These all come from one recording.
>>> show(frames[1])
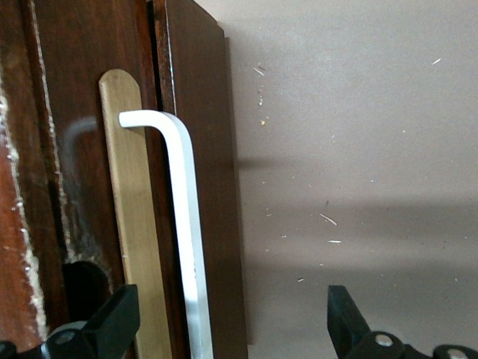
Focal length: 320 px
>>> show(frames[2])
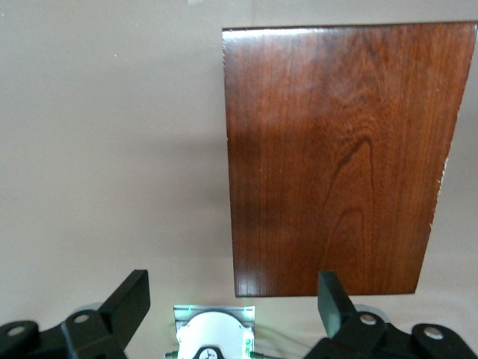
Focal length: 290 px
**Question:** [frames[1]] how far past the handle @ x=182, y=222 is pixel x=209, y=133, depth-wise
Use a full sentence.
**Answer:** The camera's distance to pixel x=209, y=133 is greater than its distance to the handle @ x=182, y=222 by 0.096 m.

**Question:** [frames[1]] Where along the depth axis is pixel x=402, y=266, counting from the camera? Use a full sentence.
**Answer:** Along the camera's viewing axis, pixel x=402, y=266 is 0.273 m out.

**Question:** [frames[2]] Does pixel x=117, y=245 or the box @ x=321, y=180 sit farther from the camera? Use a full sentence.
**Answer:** Between pixel x=117, y=245 and the box @ x=321, y=180, the greater distance from the camera belongs to pixel x=117, y=245.

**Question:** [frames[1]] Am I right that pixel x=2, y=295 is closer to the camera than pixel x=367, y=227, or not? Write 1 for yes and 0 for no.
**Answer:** 1

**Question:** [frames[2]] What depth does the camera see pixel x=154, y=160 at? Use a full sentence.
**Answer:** From the lens, pixel x=154, y=160 is about 0.555 m away.

